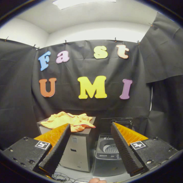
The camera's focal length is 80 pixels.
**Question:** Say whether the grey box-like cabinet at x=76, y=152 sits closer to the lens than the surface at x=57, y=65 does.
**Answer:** Yep.

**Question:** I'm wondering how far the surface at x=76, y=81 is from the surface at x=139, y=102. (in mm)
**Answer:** Approximately 876 mm.

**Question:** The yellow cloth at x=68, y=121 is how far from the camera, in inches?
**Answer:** Approximately 21.3 in.

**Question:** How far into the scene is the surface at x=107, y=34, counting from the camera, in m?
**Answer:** Approximately 1.055 m.

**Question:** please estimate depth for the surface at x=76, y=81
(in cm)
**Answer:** Approximately 102.8 cm.

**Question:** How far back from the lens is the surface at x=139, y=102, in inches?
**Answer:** Approximately 36.6 in.

